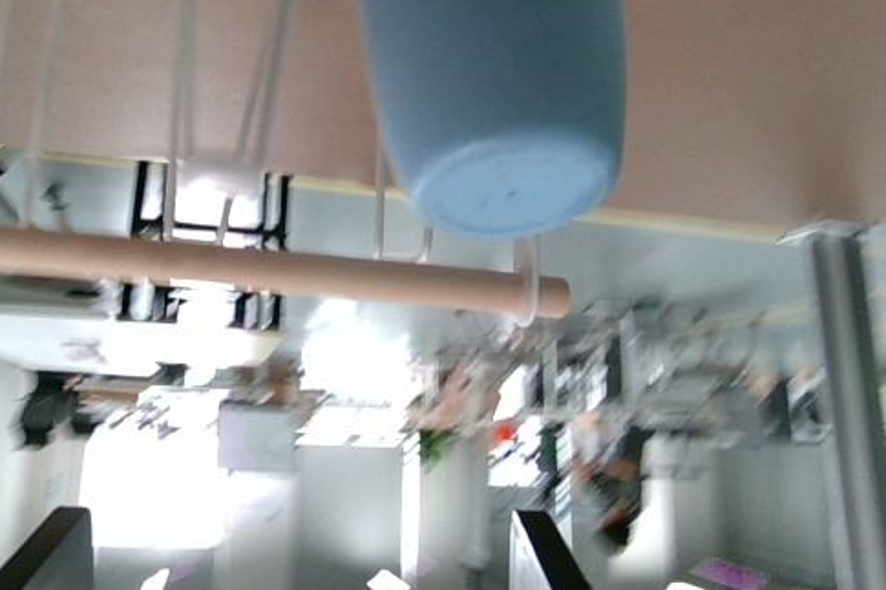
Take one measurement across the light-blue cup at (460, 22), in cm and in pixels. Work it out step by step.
True size ≈ 6.6 cm
Opposite edges: (365, 35), (622, 2)
Size in pixels = √((622 - 365)² + (35 - 2)²) = 259 px
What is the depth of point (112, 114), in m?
0.500
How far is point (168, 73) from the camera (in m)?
0.443
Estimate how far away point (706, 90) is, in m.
0.444
